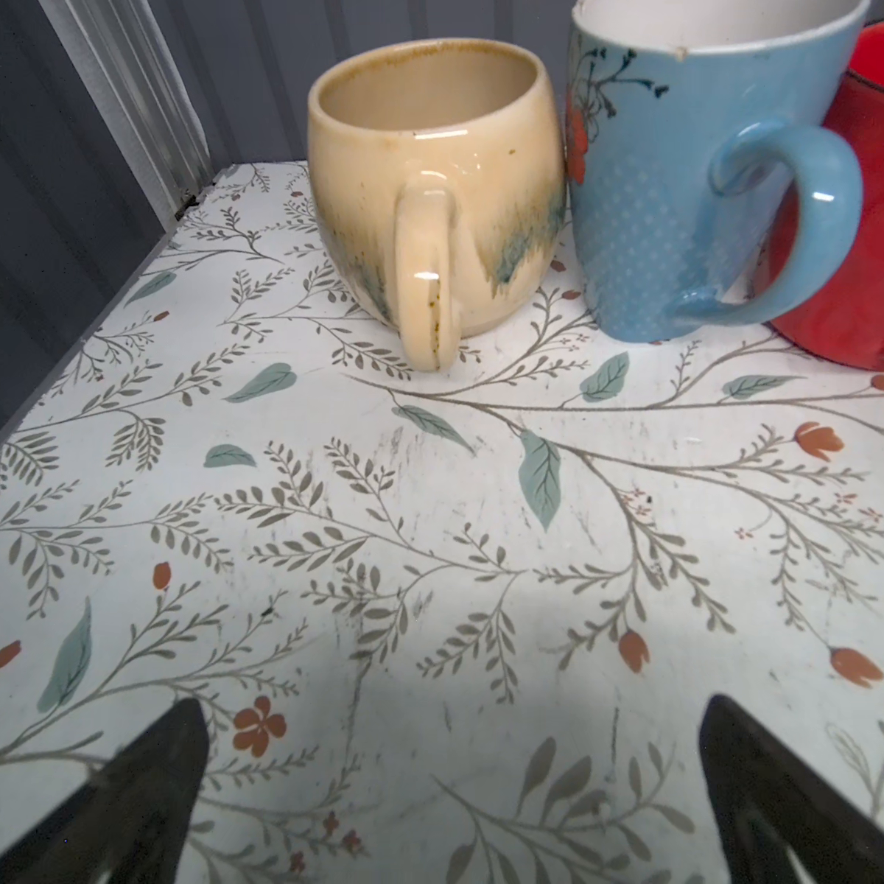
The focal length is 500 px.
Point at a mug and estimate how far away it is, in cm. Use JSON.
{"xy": [478, 213], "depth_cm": 16.4}
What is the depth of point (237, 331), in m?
0.25
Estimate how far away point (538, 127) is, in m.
0.17
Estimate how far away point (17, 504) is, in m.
0.20
